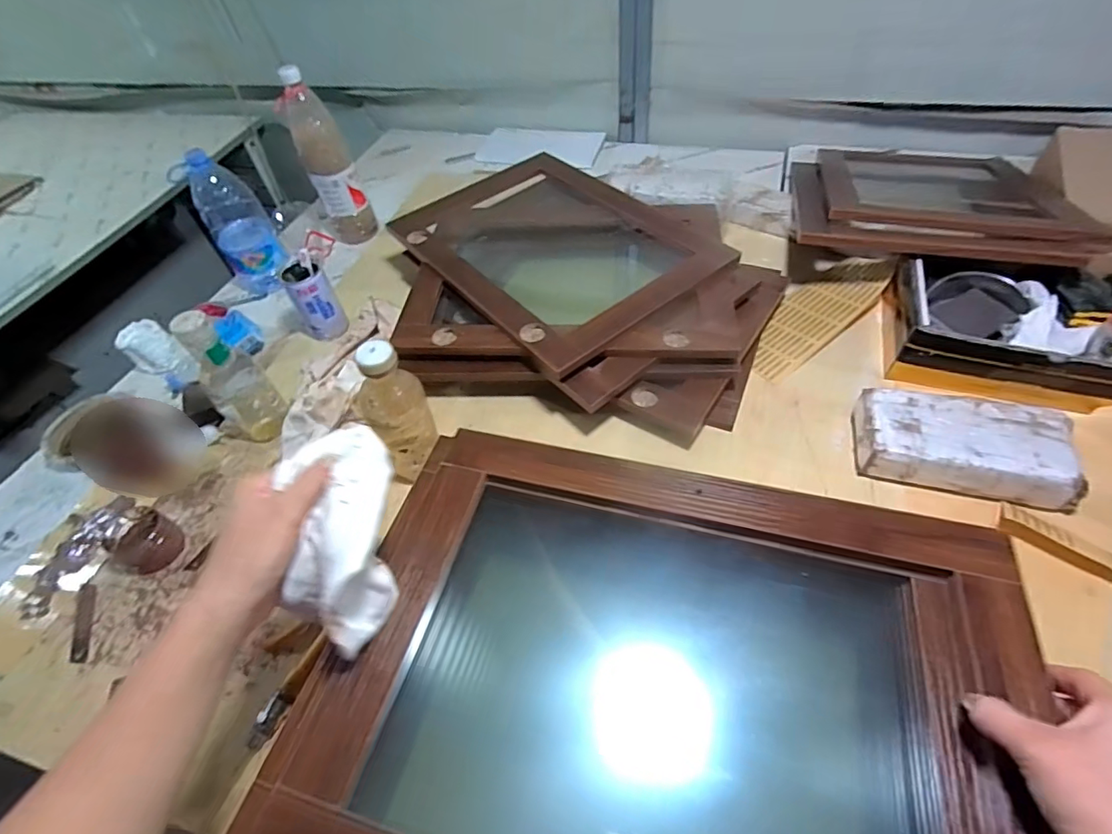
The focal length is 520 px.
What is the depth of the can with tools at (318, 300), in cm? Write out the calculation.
Opposite edges: (300, 251), (340, 336)
Real size ≈ 14.9 cm
Apparent size = √((340 − 300)² + (336 − 251)²) = 94 px
Depth = focal length × real size / apparent size = 520 × 14.9 / 94 = 82.4 cm
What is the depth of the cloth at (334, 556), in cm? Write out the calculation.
Opposite edges: (339, 428), (348, 660)
Real size ≈ 17.2 cm
Apparent size = √((348 − 339)² + (660 − 428)²) = 232 px
Depth = focal length × real size / apparent size = 520 × 17.2 / 232 = 38.6 cm
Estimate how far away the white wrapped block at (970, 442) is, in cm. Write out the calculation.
Opposite edges: (852, 427), (1082, 466)
Real size ≈ 27.6 cm
Apparent size = √((1082 − 852)² + (466 − 427)²) = 233 px
Depth = focal length × real size / apparent size = 520 × 27.6 / 233 = 61.6 cm
